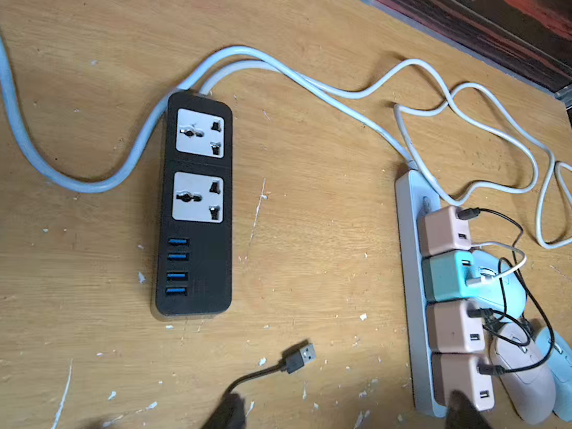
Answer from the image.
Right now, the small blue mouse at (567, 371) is 0.441m from the gripper tips.
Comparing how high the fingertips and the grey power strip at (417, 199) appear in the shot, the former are lower.
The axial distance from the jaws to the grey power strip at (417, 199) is 0.279m.
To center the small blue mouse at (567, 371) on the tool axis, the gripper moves 0.272m right and 0.261m down.
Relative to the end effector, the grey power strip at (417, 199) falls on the right.
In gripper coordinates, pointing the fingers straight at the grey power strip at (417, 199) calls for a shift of 0.086m right and 0.074m down.
